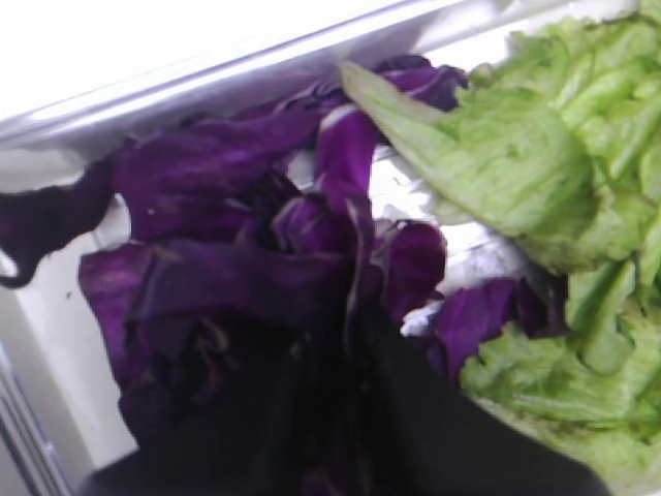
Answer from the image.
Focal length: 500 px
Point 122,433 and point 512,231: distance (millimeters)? 117 millimeters
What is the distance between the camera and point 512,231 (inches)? 5.0 inches
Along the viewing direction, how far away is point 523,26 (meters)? 0.129 meters
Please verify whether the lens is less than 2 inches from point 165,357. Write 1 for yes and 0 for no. 0
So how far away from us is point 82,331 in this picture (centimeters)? 13.4 centimeters
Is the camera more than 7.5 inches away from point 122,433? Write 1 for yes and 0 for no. 0
